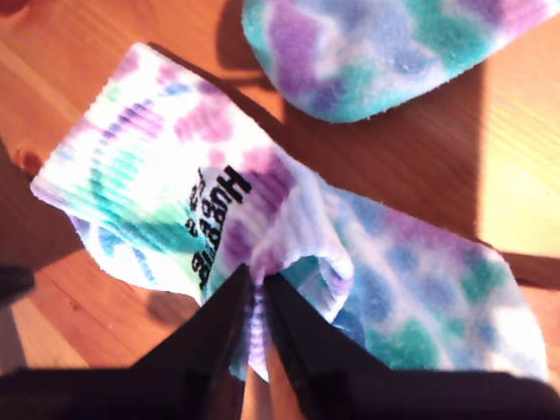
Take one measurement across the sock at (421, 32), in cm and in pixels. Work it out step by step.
True size ≈ 8.6 cm
Edge pixels: (245, 32), (521, 32)
Apparent size = 521 - 245 = 276 px
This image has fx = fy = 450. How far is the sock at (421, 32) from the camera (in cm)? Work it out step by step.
Depth = focal length × true size / apparent size = 450 × 8.6 / 276 = 14.0 cm
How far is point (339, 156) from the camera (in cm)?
17.3
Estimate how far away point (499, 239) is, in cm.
15.7
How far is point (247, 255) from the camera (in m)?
0.143
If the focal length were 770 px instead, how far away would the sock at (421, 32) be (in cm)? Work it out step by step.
Depth = focal length × true size / apparent size = 770 × 8.6 / 276 = 24.0 cm
